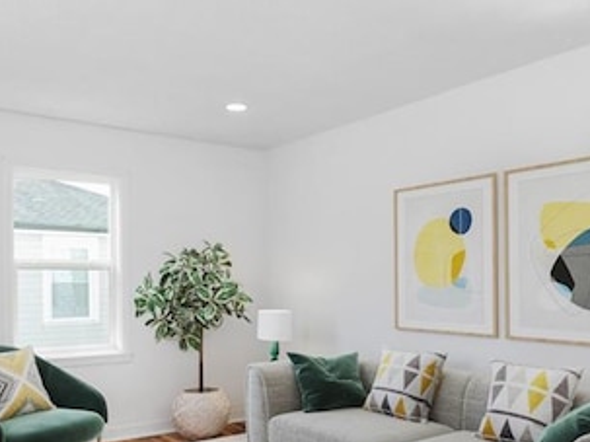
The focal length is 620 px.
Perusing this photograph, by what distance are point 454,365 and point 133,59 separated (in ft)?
8.65

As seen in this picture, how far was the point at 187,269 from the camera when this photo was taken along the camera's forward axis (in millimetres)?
4795

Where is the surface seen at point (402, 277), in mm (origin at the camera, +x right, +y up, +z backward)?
(732, -403, -4282)

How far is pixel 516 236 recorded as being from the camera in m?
3.61

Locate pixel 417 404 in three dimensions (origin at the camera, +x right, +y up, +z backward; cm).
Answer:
(71, -107, -351)

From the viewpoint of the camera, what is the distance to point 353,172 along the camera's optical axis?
479 cm

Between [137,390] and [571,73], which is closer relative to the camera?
[571,73]

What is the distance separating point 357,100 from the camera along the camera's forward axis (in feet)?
14.1

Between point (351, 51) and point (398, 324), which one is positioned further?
point (398, 324)

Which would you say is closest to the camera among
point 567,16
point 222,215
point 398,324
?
point 567,16

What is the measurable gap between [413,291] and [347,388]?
0.84m

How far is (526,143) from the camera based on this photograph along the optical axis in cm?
366

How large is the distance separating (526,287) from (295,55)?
1817mm

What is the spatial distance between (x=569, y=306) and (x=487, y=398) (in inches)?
25.5

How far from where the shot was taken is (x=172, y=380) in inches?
198

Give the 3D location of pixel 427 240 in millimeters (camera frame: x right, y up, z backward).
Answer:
(868, -144, -4145)

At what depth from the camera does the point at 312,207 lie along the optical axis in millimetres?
5186

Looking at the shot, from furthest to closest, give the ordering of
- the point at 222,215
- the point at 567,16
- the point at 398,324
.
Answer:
the point at 222,215 > the point at 398,324 > the point at 567,16

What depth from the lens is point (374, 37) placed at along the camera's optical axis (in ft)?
10.7

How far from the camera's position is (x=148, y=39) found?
3.22 metres

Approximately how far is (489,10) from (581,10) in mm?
412

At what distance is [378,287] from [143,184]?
2066 mm

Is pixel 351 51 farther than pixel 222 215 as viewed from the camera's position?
No
